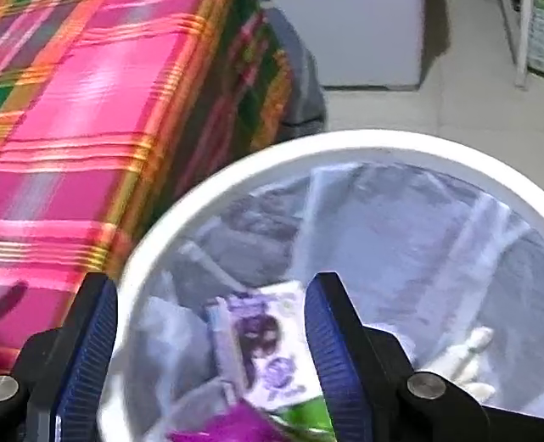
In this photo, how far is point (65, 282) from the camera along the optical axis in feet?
0.763

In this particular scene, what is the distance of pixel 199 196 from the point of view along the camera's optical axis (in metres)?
0.284

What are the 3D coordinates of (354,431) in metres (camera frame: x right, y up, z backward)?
(0.015, -0.037, -0.085)

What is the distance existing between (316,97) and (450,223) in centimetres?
37.8

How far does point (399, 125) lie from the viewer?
1004 mm

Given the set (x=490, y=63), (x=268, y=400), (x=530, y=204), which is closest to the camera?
(x=530, y=204)

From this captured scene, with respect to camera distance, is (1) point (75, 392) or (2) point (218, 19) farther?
(2) point (218, 19)

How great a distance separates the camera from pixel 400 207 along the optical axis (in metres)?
0.311

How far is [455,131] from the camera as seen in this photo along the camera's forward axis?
0.966 meters

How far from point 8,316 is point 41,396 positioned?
0.173 metres

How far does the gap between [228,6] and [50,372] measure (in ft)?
1.321

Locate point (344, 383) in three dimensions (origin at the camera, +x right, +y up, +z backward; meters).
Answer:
(0.014, -0.031, -0.094)

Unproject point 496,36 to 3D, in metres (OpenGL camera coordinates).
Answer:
(0.561, 0.429, -1.134)

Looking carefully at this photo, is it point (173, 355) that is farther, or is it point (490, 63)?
point (490, 63)

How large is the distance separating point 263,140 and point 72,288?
305mm

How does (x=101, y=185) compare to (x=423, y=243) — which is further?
(x=423, y=243)

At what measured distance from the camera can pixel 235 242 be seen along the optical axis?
311mm

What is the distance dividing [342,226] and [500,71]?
92.5 centimetres

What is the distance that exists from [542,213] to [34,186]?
0.281 m

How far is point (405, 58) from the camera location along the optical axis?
992 millimetres

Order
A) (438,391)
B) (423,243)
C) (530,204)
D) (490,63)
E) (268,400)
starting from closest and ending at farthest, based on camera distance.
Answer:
(438,391), (530,204), (268,400), (423,243), (490,63)

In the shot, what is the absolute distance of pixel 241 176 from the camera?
0.291 meters

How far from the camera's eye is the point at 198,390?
28.0cm
